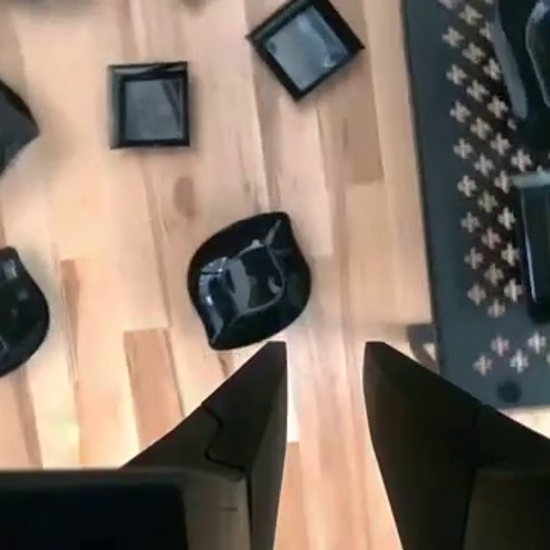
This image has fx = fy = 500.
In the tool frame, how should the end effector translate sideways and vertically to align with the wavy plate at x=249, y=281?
The gripper should go 0.036 m left and 0.075 m down.

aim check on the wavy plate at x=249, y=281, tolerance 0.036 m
no

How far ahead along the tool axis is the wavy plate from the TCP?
Looks like 0.239 m.

